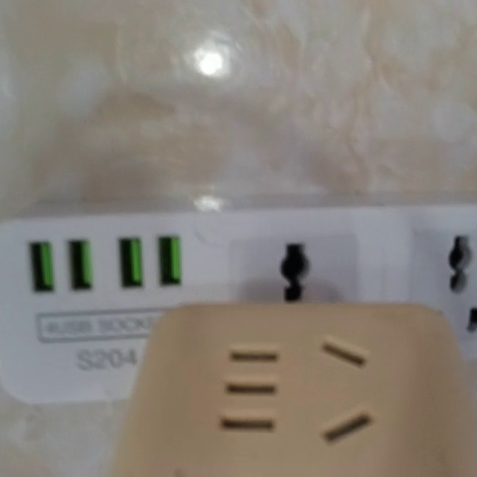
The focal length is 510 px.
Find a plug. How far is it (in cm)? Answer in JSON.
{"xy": [249, 390], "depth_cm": 7.6}
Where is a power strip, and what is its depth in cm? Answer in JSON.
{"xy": [79, 282], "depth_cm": 11.9}
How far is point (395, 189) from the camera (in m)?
0.167
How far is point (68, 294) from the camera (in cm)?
11.7
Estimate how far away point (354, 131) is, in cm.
15.9
